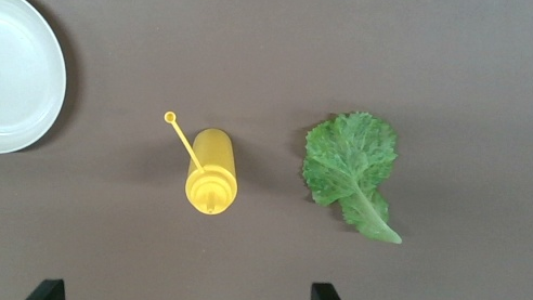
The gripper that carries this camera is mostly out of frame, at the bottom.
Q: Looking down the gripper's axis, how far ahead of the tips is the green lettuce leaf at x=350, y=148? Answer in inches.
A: About 13.2 in, forward only.
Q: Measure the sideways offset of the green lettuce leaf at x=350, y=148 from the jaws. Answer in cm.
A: I'd say 17.0 cm to the right.
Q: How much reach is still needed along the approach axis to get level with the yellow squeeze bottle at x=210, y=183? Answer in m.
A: The yellow squeeze bottle at x=210, y=183: 0.211 m.
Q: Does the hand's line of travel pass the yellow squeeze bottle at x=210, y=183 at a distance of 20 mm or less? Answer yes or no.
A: Yes
